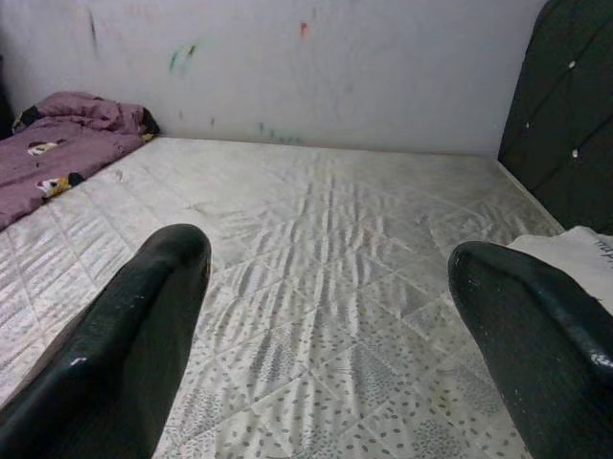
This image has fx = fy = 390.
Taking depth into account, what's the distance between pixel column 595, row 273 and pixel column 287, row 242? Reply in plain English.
Between pixel column 595, row 273 and pixel column 287, row 242, the distance is 0.542 m.
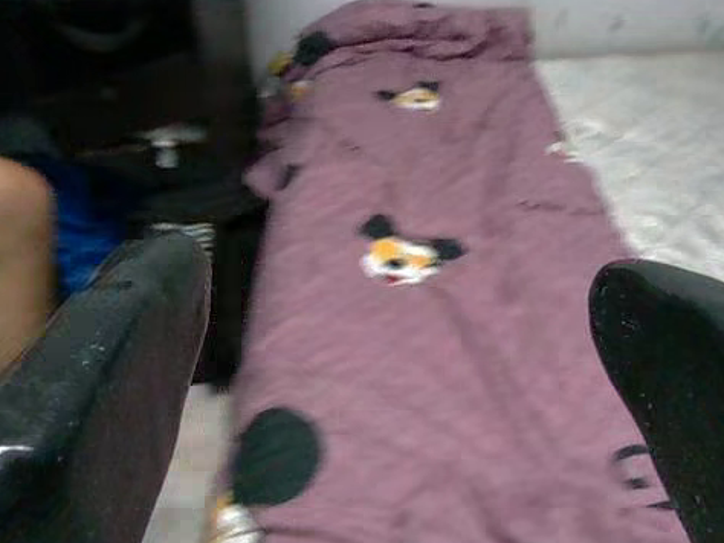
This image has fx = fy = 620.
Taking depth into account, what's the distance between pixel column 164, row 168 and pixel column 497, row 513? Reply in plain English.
Between pixel column 164, row 168 and pixel column 497, row 513, the distance is 0.882 m.
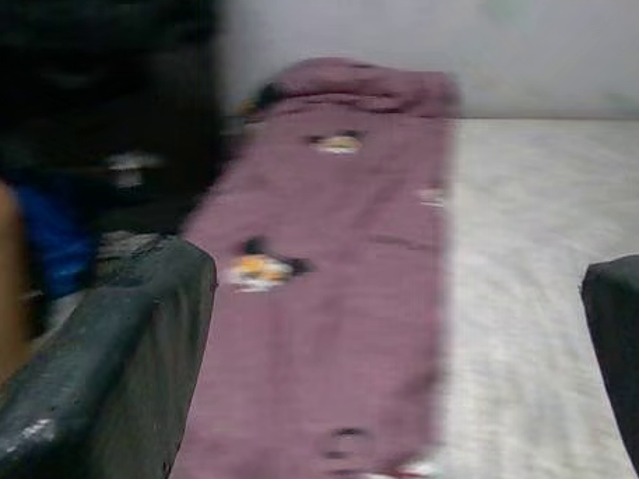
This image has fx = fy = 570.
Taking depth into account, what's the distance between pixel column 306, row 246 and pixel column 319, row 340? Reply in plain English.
Between pixel column 306, row 246 and pixel column 319, row 340, the distance is 0.218 m.
